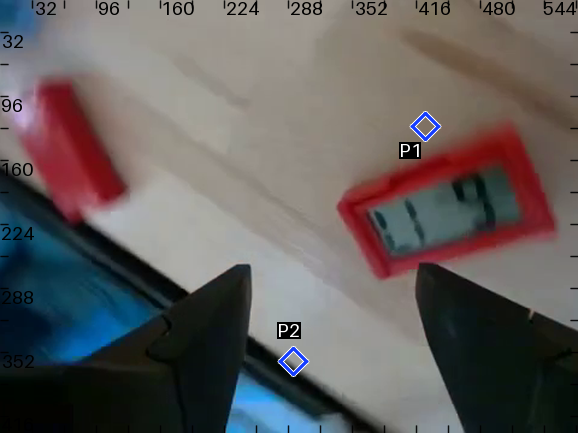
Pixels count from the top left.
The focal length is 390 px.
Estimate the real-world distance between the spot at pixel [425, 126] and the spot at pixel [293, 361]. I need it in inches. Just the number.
5.8

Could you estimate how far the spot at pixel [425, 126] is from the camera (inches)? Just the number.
5.1

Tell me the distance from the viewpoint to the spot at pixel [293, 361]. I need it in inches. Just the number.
8.5

